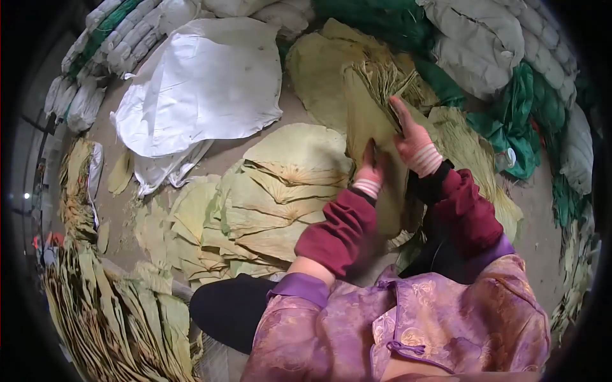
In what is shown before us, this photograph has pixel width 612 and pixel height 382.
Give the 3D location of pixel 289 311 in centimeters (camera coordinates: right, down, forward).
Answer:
(-2.9, 17.6, 24.1)

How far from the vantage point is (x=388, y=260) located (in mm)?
668

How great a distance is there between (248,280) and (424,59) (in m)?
1.381

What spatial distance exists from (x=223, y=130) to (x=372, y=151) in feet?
2.121

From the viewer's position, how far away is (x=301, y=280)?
30.3 centimetres

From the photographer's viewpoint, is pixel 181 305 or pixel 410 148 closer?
pixel 410 148

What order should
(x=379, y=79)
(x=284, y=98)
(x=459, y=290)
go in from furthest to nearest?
(x=284, y=98) > (x=379, y=79) > (x=459, y=290)

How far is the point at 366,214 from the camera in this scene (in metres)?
0.354

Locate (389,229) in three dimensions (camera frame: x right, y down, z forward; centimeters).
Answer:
(20.9, 10.7, 48.2)

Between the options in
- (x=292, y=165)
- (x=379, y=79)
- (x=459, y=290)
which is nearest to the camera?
(x=459, y=290)

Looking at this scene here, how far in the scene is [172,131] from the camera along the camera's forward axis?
75.0 cm

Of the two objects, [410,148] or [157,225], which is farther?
[157,225]

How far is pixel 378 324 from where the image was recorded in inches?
6.15

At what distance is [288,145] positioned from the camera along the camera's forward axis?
756 mm

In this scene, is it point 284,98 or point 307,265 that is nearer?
point 307,265

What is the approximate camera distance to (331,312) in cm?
20.9

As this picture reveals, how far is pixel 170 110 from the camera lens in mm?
756

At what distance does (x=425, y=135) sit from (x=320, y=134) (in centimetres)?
50.8

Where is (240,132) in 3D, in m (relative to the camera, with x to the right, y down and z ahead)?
(-0.297, -0.242, 0.788)

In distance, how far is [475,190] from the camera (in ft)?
0.781

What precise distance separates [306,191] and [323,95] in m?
0.432

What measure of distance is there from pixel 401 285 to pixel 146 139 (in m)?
1.189

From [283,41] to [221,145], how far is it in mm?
652
